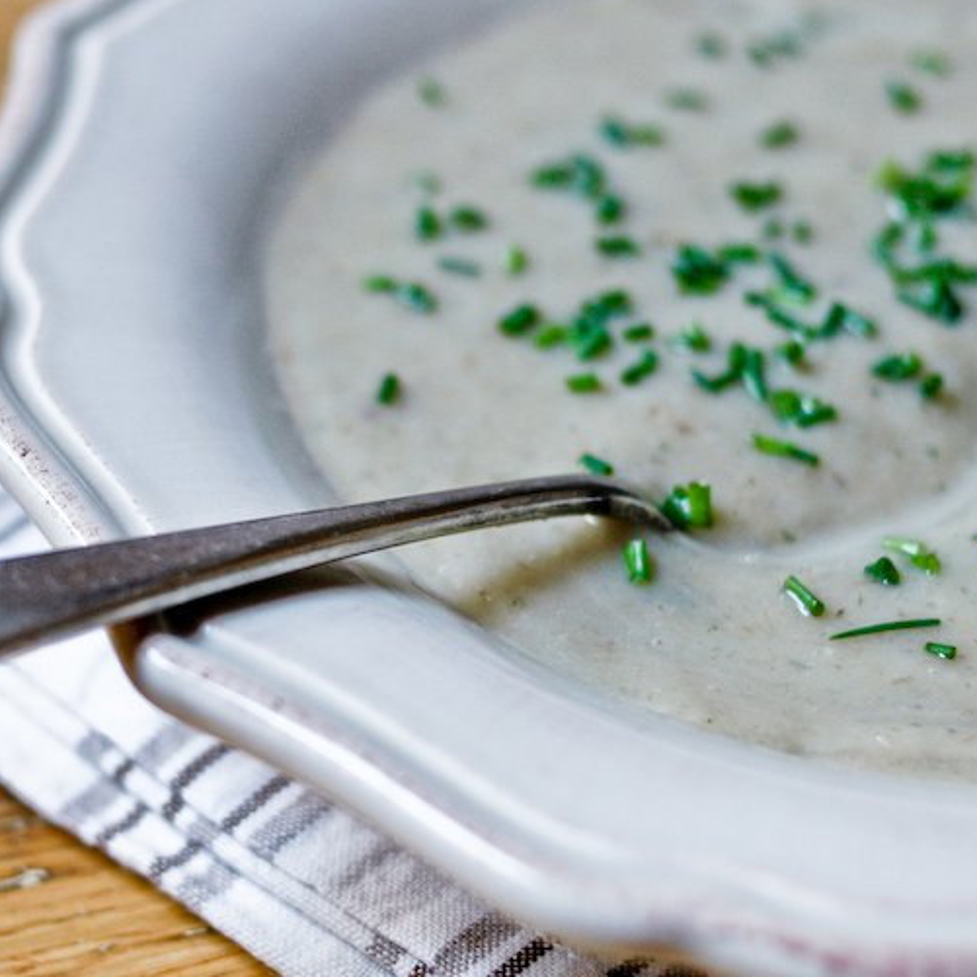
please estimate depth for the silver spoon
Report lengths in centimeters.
32.7cm.

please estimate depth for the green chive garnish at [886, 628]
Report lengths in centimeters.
37.0cm.

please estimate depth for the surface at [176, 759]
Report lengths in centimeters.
39.3cm.

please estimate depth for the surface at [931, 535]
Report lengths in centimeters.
39.5cm.

